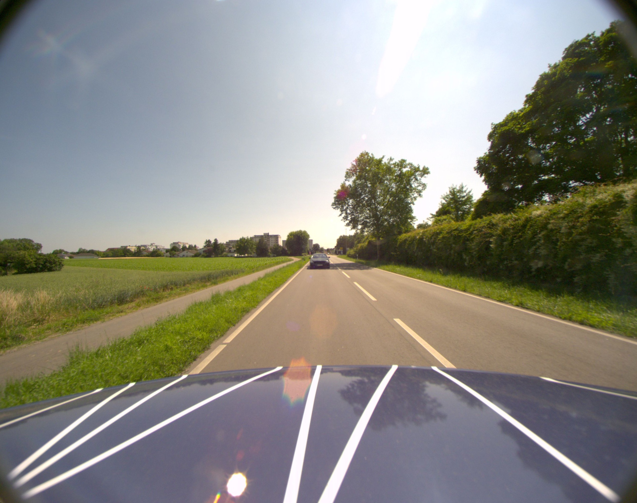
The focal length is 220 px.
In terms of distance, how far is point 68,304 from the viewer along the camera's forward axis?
983cm

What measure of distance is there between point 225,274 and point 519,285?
19.9 m

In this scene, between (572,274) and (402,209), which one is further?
(402,209)

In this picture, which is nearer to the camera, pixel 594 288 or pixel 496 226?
pixel 594 288

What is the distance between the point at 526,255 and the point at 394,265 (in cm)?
1236

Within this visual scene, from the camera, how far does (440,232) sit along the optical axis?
1440 cm

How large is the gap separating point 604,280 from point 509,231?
340 cm

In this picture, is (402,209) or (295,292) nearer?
(295,292)

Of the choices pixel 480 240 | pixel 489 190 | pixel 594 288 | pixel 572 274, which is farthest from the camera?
pixel 489 190

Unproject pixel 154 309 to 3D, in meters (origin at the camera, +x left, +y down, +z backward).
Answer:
(7.12, 2.37, -9.62)

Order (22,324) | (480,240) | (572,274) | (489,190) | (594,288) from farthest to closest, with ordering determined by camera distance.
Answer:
(489,190), (480,240), (22,324), (572,274), (594,288)

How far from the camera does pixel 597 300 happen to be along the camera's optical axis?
5.86m

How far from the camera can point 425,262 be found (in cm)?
1638

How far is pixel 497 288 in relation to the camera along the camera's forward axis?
8.06m

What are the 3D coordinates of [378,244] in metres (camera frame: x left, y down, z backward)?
(-8.12, -1.34, -30.88)

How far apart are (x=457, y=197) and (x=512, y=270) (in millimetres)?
17829

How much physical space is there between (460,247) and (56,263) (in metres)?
58.8

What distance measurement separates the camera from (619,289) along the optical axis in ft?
18.7

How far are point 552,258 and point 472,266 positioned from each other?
13.4 ft

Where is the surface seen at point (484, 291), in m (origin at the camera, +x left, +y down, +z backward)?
(-5.98, 1.35, -8.10)

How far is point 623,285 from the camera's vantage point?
5.79 meters

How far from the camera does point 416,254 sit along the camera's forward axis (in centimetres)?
1746

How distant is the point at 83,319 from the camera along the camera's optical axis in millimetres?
7953
